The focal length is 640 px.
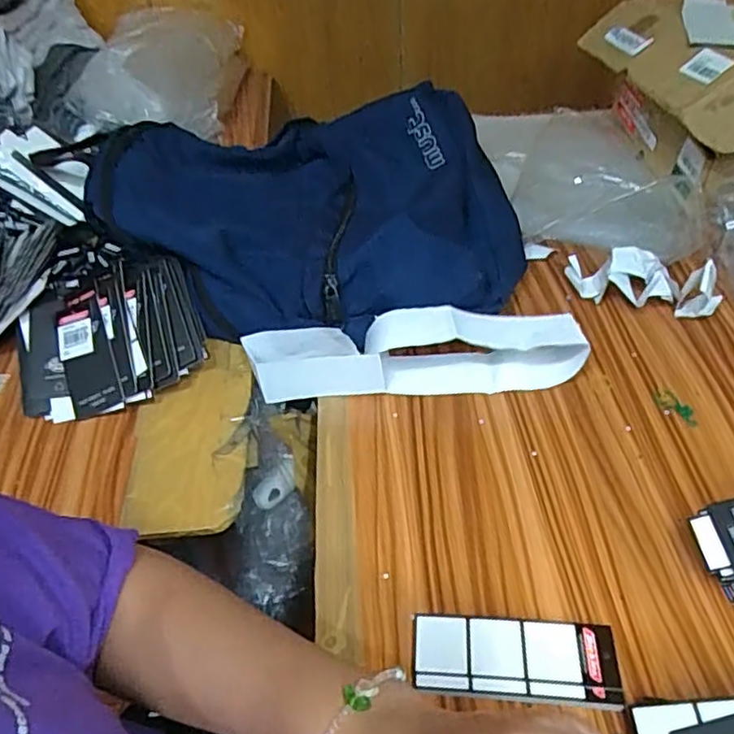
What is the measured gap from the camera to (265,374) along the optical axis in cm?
54.5

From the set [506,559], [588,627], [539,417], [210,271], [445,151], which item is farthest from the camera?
[445,151]

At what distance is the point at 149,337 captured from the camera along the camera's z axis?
56.1 cm

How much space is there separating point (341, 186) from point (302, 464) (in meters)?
0.309

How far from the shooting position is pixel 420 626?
1.311ft

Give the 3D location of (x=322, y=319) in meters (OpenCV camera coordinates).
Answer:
(-0.041, -0.043, 0.575)

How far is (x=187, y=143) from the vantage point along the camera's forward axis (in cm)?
73.4

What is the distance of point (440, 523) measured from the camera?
0.456m

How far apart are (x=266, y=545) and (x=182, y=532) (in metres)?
0.174

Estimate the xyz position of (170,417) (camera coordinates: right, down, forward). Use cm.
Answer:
(-17.1, 4.4, 54.8)

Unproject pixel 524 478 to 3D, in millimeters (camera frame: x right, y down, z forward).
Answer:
(120, 85, 485)

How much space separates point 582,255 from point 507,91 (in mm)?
817

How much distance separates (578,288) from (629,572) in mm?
304

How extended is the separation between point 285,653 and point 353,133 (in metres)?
0.597

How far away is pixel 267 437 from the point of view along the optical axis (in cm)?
57.5

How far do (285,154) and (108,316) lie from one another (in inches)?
12.36

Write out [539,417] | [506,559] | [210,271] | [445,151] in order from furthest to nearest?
[445,151], [210,271], [539,417], [506,559]

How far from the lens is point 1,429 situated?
556mm

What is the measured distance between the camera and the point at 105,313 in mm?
571

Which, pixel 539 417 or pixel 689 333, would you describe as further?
pixel 689 333

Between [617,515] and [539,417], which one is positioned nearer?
[617,515]

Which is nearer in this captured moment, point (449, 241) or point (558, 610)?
point (558, 610)

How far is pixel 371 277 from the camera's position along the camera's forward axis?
569 mm
